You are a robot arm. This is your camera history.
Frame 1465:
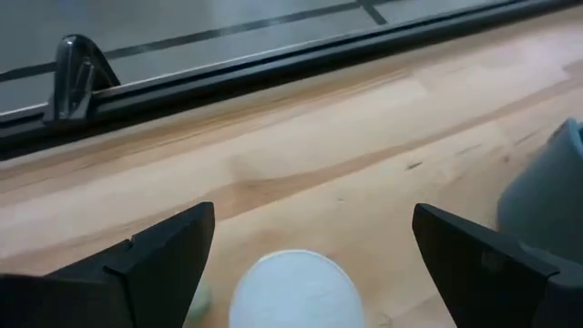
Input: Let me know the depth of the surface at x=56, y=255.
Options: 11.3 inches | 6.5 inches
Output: 6.5 inches
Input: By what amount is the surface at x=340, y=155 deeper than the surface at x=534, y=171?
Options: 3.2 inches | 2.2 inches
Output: 2.2 inches
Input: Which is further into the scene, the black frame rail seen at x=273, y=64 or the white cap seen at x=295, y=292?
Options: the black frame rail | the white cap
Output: the black frame rail
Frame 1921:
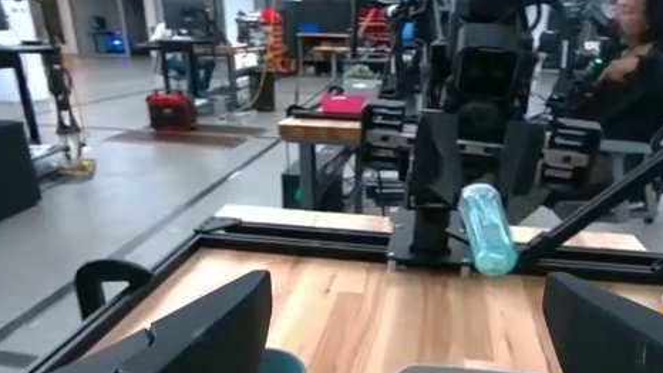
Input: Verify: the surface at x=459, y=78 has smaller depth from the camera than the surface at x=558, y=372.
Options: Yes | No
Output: Yes
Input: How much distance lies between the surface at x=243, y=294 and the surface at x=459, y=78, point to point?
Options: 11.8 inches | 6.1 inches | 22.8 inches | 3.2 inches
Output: 11.8 inches
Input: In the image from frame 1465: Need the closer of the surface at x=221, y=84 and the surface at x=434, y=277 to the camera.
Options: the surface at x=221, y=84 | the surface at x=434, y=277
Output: the surface at x=434, y=277
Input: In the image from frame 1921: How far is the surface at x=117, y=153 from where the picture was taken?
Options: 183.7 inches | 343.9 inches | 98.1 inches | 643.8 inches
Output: 183.7 inches
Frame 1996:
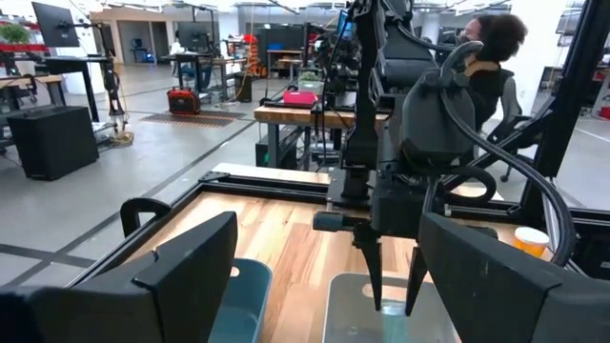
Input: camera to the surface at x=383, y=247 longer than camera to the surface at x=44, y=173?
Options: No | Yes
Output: No
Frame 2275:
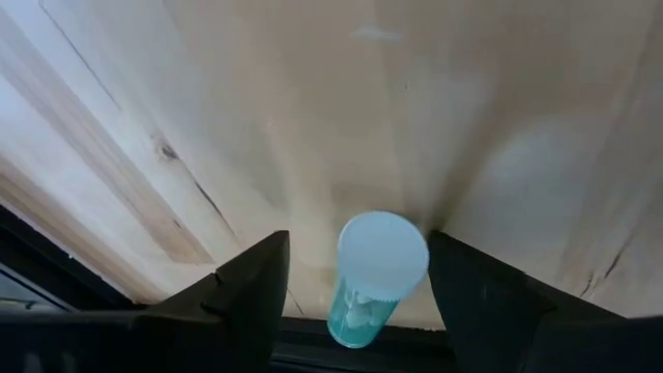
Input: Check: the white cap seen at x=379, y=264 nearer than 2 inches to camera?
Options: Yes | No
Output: No
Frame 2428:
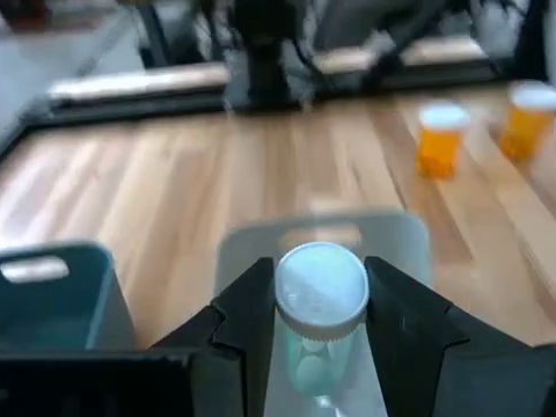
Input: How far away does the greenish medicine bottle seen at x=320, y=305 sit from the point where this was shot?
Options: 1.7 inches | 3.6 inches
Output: 3.6 inches
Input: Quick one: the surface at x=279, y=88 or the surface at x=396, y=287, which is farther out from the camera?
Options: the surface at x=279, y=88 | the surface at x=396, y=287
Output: the surface at x=279, y=88
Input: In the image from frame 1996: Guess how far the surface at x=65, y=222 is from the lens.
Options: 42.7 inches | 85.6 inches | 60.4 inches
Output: 85.6 inches
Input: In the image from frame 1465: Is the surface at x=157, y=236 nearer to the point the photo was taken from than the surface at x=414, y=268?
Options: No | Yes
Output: Yes
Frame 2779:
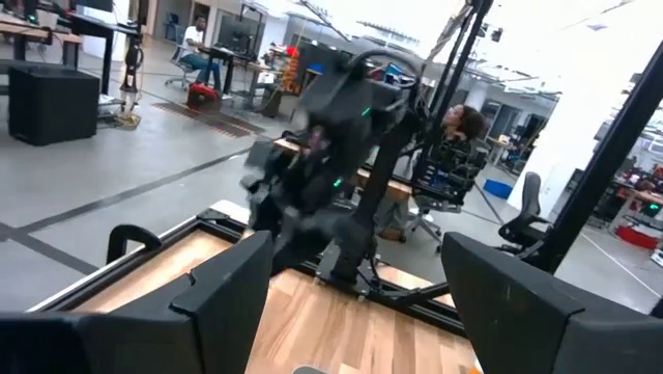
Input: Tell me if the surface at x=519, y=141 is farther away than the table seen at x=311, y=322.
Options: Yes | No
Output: Yes
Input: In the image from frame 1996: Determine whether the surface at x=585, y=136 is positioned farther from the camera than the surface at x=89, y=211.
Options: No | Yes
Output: Yes
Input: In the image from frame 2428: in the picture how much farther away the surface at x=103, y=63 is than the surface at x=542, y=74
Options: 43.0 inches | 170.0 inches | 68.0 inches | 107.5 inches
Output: 107.5 inches
